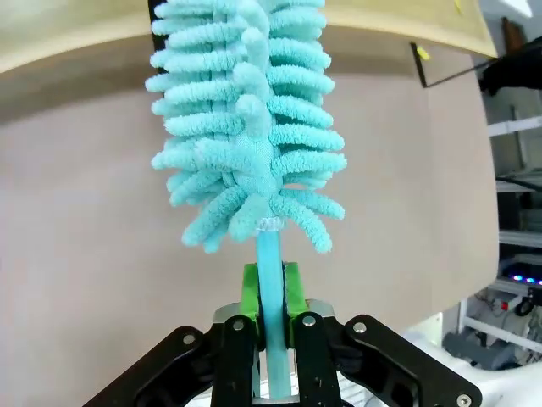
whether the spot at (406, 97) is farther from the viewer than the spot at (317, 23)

Yes

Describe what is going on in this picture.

A black gripper with green pads is holding a fluffy teal duster by its handle. Behind it is a large, plain beige surface, and some cluttered equipment and white framing can be seen at the right edge.

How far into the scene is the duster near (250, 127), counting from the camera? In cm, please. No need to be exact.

9cm

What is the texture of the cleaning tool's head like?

It is soft and fuzzy, with many plush, finger-like strands sticking out.

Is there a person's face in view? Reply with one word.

No

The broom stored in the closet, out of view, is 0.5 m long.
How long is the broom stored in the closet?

0.5 m

